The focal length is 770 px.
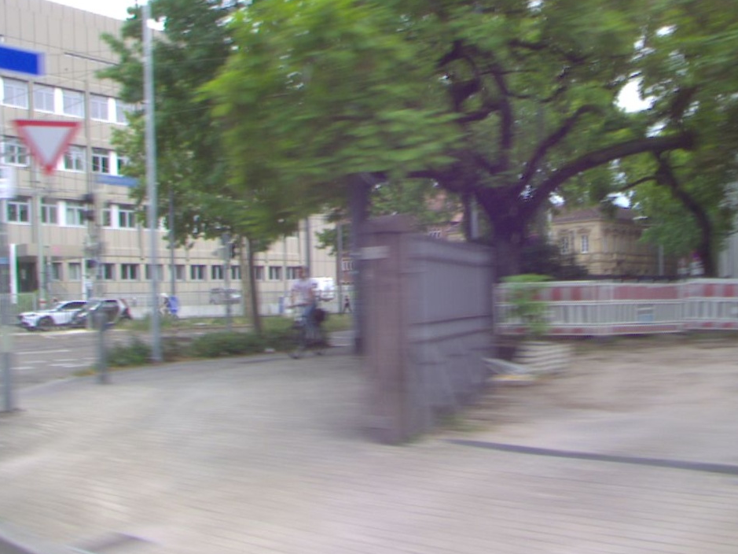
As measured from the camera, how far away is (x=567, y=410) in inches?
324

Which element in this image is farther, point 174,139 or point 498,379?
point 174,139

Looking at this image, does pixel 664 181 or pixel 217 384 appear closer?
pixel 217 384

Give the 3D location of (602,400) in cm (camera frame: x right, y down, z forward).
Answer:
(271, 137, 865)

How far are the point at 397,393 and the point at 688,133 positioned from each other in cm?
1087

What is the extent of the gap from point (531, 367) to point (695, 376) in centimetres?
235

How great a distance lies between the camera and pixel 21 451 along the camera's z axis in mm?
7700

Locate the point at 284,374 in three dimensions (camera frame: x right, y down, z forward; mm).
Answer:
(-1359, 1526, 12797)

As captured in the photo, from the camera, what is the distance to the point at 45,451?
25.2 feet

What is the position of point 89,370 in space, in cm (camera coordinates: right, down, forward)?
(-558, 182, 1624)

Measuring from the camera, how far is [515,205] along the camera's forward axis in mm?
17065

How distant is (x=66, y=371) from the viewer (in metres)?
16.8

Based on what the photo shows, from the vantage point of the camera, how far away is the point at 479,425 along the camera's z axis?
724 cm

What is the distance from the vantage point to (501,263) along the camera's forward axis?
1761 centimetres

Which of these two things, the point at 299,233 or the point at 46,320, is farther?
the point at 46,320

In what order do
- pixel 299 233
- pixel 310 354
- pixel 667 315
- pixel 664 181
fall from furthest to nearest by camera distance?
1. pixel 664 181
2. pixel 310 354
3. pixel 667 315
4. pixel 299 233

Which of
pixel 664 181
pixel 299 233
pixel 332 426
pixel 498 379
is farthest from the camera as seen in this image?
pixel 664 181

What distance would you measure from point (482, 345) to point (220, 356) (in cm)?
1057

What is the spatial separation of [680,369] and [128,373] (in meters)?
10.3

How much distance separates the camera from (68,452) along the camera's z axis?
24.6ft

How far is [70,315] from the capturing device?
1642 inches

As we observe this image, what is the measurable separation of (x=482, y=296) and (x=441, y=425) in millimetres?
2150

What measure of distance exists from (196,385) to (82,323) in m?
28.3
